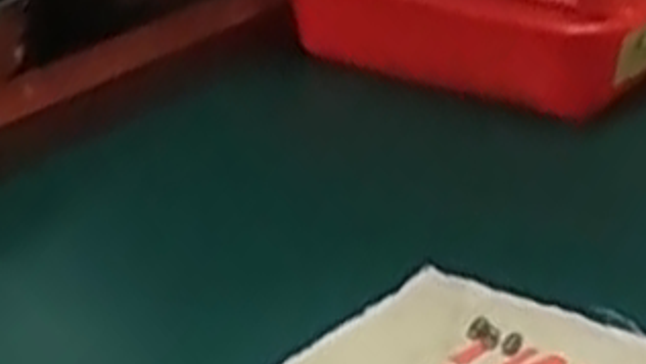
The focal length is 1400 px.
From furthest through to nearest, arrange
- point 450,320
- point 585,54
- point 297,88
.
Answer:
point 297,88 → point 585,54 → point 450,320

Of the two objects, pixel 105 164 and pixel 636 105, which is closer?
pixel 636 105

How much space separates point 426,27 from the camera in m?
0.71

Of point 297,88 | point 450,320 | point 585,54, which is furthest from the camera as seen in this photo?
point 297,88

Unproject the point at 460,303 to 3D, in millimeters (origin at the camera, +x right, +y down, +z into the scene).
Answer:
(53, 47, 538)

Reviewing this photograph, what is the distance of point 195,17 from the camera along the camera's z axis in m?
0.77

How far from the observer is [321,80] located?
80.0cm

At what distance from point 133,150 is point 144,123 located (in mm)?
20

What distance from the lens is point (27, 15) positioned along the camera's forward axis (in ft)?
2.40

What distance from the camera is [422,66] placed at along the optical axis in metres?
0.73

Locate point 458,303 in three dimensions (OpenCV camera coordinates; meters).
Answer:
(0.052, 0.047, 0.538)

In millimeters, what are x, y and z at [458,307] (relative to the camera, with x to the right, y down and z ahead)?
(52, 48, 536)

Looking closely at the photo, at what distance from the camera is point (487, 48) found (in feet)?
2.28

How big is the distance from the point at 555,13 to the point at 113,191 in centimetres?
28.9

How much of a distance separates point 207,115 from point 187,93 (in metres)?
0.02

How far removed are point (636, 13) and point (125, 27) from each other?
0.30m

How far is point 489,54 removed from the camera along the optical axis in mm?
698

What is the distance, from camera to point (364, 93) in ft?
2.59

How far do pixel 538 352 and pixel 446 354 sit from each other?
0.03 m

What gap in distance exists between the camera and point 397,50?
0.74 metres

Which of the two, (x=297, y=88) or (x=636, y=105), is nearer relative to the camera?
(x=636, y=105)

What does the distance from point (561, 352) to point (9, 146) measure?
0.29 metres
